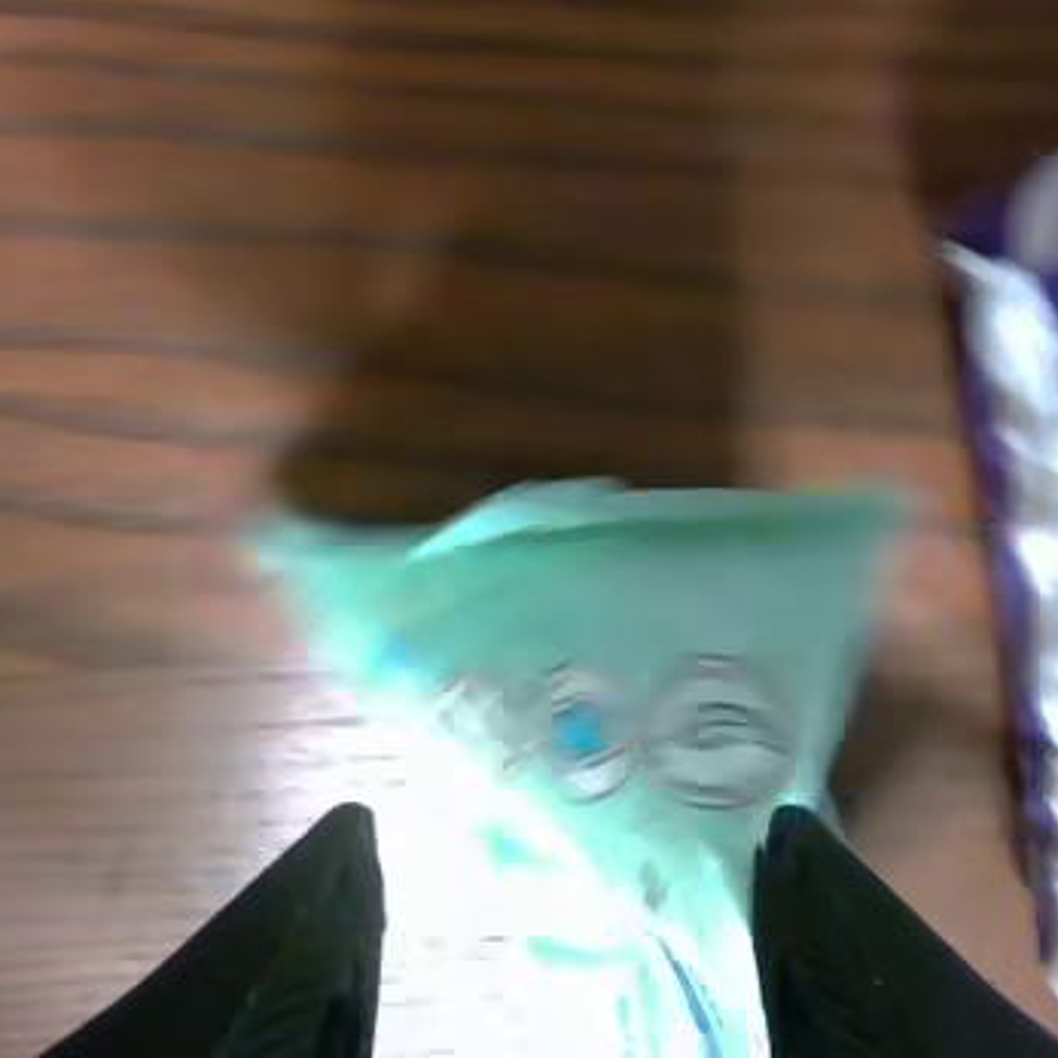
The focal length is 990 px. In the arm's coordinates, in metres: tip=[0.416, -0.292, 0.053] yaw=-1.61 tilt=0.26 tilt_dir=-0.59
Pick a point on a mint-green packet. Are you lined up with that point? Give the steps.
Mint-green packet: at (614, 663)
Going straight down, the gripper lands at: (507, 674)
Gap right in the image ≈ 0.014 m
Gap up in the image ≈ 0.003 m
Image right, in the arm's axes = (cos(yaw), sin(yaw)) = (cos(-1.61), sin(-1.61)) = (-0.039, -0.999)
Image up, in the arm's axes = (-sin(yaw), cos(yaw)) = (0.999, -0.039)
Move = gap right × image right + gap up × image up = 0.014 × (-0.039, -0.999) + 0.003 × (0.999, -0.039) = (0.002, -0.014) m
New position = tip + move = (0.416, -0.292) + (0.002, -0.014) = (0.418, -0.306) m
Distance to move = √(0.002² + (-0.014)²) = 0.014 m
Lined up (within 0.02 m)? 0.014 < 0.02, so yes
